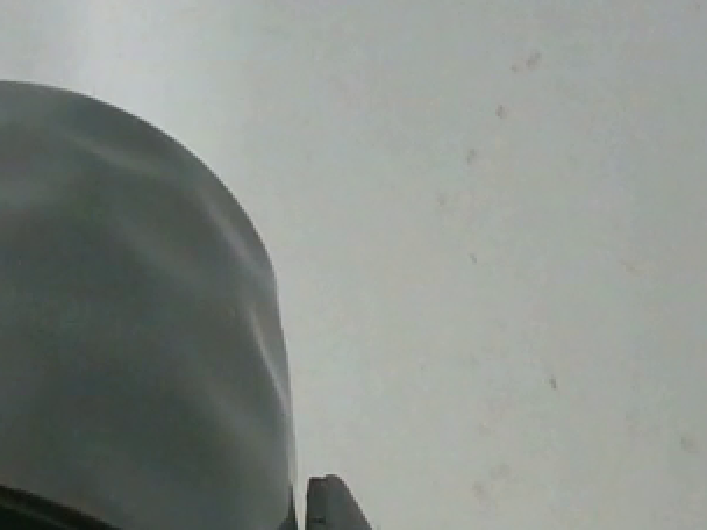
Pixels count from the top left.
Which is closest to the camera between the spot at pixel (x=587, y=210) and the spot at pixel (x=59, y=298)?
=> the spot at pixel (x=59, y=298)
Find the distance between the spot at pixel (x=54, y=82) and the camera. Answer in mm. No need to be exact.
=> ~338 mm
Which of the two, the spot at pixel (x=98, y=382) or the spot at pixel (x=487, y=138), is further from the camera?
=> the spot at pixel (x=487, y=138)
